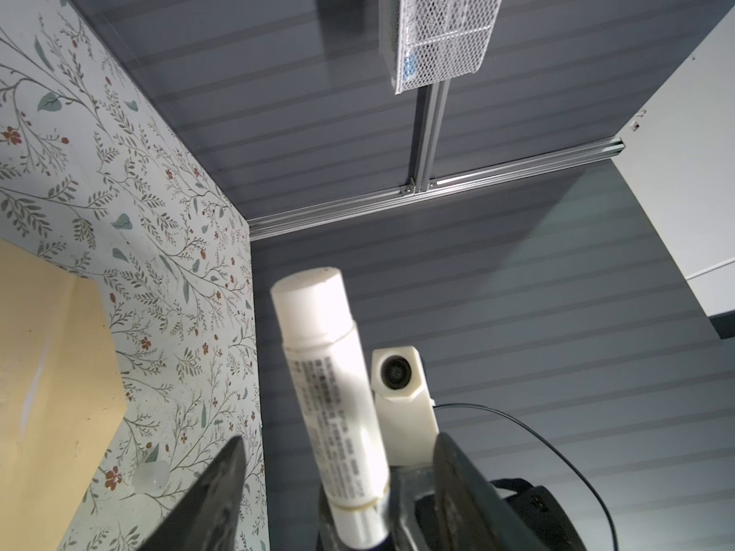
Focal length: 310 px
The estimated depth of the point at <247, 368> from the camera is 60.5 cm.
The estimated depth of the point at <90, 155> from the camera is 30.4 cm.
The estimated depth of the point at <228, 457> from the camera is 7.8 cm.
The estimated depth of the point at <378, 517> from the camera is 11.0 cm.
